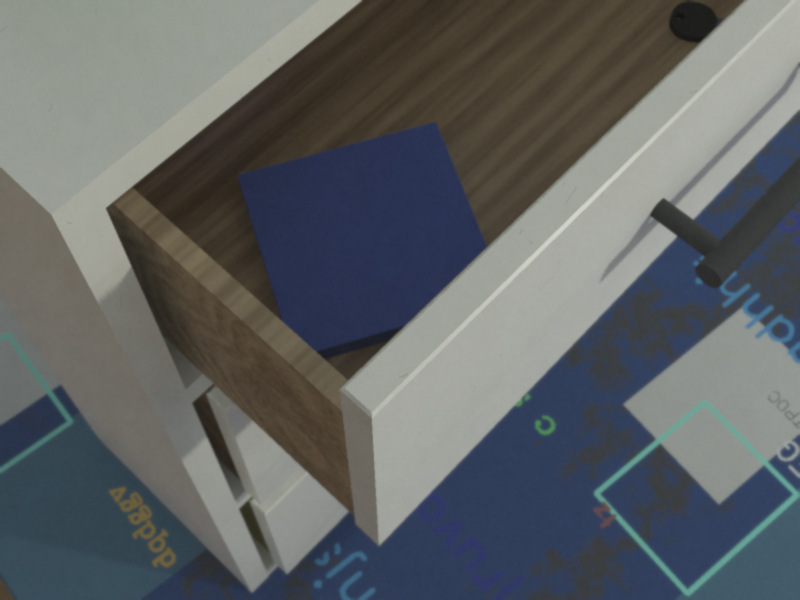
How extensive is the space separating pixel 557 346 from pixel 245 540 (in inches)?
11.15

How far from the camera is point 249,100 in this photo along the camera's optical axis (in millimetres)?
459

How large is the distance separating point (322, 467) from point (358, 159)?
14.2 centimetres

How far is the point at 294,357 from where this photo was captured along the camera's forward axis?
335 millimetres

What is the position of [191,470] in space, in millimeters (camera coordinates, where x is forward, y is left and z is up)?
(510, 93, -76)

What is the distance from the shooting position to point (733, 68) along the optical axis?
358 millimetres

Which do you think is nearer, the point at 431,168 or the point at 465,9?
the point at 431,168

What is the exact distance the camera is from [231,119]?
0.458 meters

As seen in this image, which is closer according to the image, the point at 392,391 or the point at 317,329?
the point at 392,391

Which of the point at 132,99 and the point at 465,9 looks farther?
the point at 465,9

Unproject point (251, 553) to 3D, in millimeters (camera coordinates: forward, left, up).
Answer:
(672, 87, -149)

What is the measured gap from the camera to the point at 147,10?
1.112 ft

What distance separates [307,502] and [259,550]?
0.100 metres

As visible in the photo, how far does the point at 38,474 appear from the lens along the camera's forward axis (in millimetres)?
767

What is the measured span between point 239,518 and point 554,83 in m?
0.282

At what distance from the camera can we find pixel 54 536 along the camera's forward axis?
2.455ft

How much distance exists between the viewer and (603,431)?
0.782 metres

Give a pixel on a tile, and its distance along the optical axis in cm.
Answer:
[361,236], 46.6 cm
